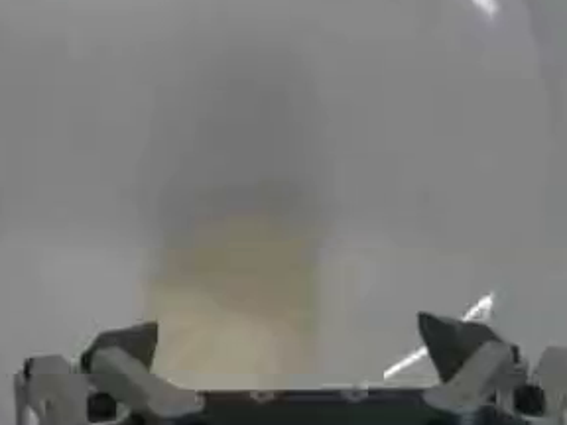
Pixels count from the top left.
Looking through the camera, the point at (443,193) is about 33.1 centimetres away.
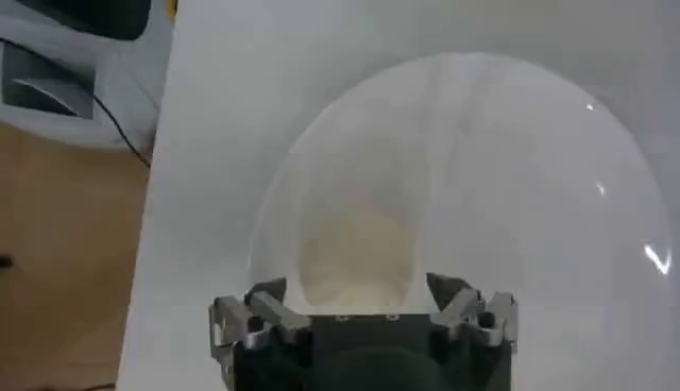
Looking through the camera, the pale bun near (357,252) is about 25.3 centimetres away.
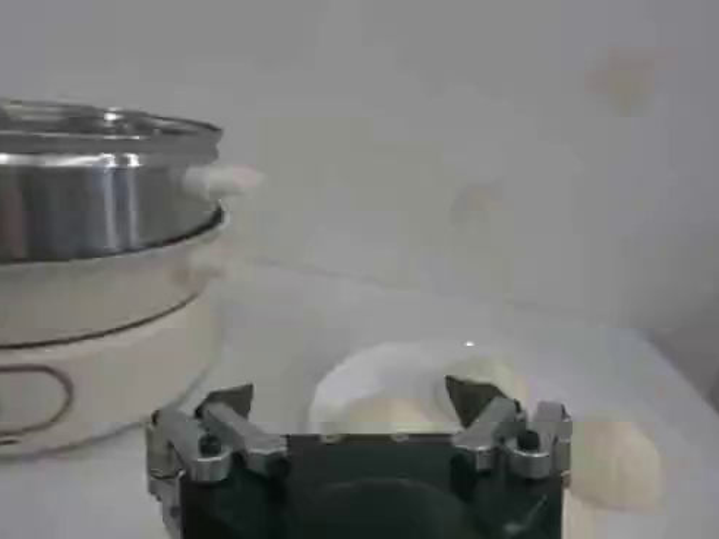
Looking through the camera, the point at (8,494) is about 29.7 centimetres away.
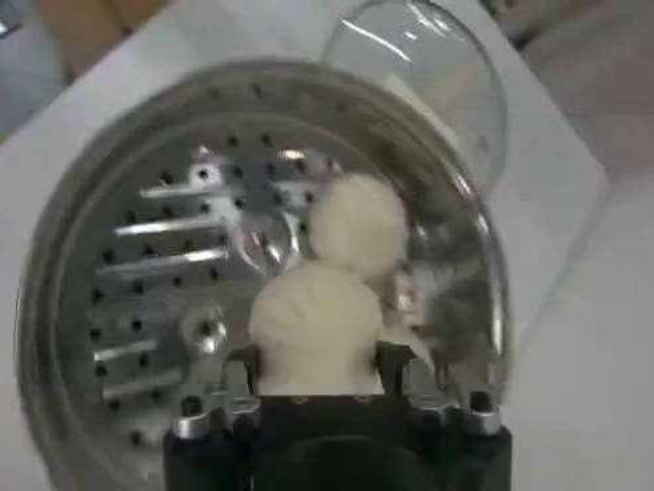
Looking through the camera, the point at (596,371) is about 51.0 centimetres away.
